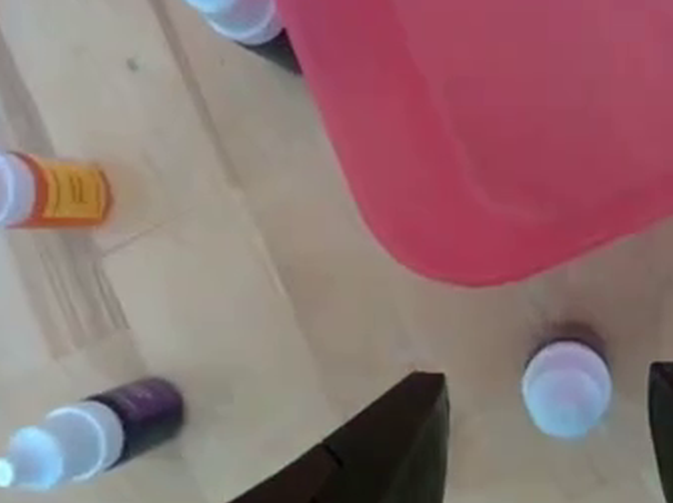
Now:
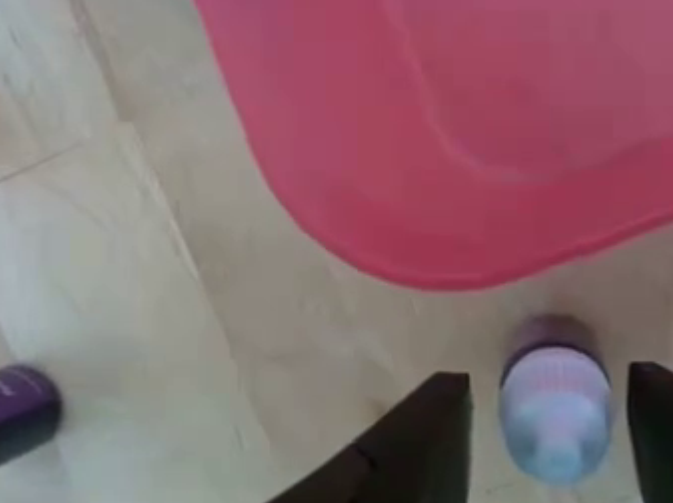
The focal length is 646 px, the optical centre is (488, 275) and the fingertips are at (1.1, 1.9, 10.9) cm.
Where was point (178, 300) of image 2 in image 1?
[275, 324]
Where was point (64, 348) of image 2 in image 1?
[188, 363]
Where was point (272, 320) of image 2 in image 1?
[347, 336]
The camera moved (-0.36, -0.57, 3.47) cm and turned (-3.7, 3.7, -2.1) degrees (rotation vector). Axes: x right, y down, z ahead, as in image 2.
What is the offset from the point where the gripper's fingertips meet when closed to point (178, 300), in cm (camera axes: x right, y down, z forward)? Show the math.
Match in image 1: (275, 324)
Lens distortion: small
With the camera's turn undone = (275, 324) rotated by (3.7, -3.7, 2.1) degrees = (227, 274)
Shift in x = 227 - 178 = 49 px
Pixels from centre = 227 - 488 = -261 px
Depth = (focal length * move right - pixels from centre * move ahead) / shift = (646 * (-0.36) - (-261) * 3.47) / 49 = (-232.56 - (-905.67)) / 49 = 673.11 / 49 = 13.7 cm
Right of the camera = (x - centre x) * depth / focal length = (178 - 488) * 13.7 / 646 = -6.6 cm
Down from the camera = (y - centre y) * depth / focal length = (300 - 275) * 13.7 / 646 = 0.5 cm
Offset = (right, down, depth) - fingertips = (-6.6, 0.5, 13.7) - (1.1, 1.9, 10.9) = (-7.7, -1.4, 2.8) cm
Between the fingers? no
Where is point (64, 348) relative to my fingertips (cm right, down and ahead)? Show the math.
Match in image 1: (188, 363)
Lens distortion: small
With the camera's turn undone = (188, 363) rotated by (3.7, -3.7, 2.1) degrees = (135, 311)
Shift in x = 135 - 64 = 71 px
Pixels from centre = 135 - 488 = -353 px
Depth = (focal length * move right - pixels from centre * move ahead) / shift = (646 * (-0.36) - (-353) * 3.47) / 71 = (-232.56 - (-1224.91)) / 71 = 992.35 / 71 = 14.0 cm
Right of the camera = (x - centre x) * depth / focal length = (64 - 488) * 14.0 / 646 = -9.2 cm
Down from the camera = (y - centre y) * depth / focal length = (348 - 275) * 14.0 / 646 = 1.6 cm
Offset = (right, down, depth) - fingertips = (-9.2, 1.6, 14.0) - (1.1, 1.9, 10.9) = (-10.3, -0.3, 3.1) cm
Between the fingers? no
